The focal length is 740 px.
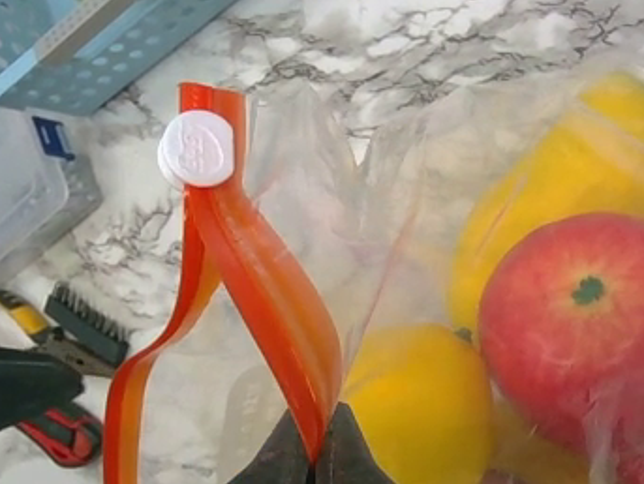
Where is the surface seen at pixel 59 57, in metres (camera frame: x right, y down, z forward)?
(-0.141, -0.098, 0.413)

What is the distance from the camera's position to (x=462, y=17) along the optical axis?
0.374 metres

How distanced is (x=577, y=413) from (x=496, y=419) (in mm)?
27

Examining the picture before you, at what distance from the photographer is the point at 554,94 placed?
34.5 cm

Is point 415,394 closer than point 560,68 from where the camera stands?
Yes

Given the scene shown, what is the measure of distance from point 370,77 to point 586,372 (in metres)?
0.236

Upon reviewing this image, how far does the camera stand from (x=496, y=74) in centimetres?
36.2

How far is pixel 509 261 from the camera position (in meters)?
0.229

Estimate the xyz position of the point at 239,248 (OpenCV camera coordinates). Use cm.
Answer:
(-1.4, 0.1, 12.3)

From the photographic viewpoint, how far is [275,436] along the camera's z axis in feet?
0.402

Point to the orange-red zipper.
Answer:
(226, 244)

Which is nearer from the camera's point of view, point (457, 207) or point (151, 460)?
point (457, 207)

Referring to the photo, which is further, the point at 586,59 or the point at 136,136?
the point at 136,136

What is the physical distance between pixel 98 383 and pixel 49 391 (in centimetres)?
31.9

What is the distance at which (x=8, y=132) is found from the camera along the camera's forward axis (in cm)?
47.6

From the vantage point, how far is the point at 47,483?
0.513 metres

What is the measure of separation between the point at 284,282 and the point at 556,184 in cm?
17.9

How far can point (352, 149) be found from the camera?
15.73 inches
